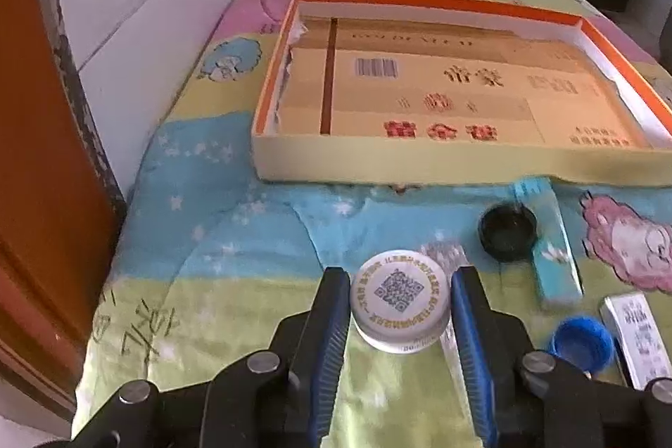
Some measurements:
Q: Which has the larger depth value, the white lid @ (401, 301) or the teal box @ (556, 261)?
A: Of the white lid @ (401, 301) and the teal box @ (556, 261), the more remote from the camera is the teal box.
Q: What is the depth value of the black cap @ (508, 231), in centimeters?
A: The black cap @ (508, 231) is at a depth of 21.3 cm.
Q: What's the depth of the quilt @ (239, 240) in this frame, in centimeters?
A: The z-distance from the camera to the quilt @ (239, 240) is 20.2 cm.
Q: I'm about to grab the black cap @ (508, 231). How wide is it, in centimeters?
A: The width of the black cap @ (508, 231) is 3.1 cm.
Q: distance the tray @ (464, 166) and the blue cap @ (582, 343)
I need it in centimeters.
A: The vector from the tray @ (464, 166) to the blue cap @ (582, 343) has a length of 11.4 cm.
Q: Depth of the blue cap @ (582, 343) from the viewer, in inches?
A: From the viewpoint of this photo, the blue cap @ (582, 343) is 7.0 in away.
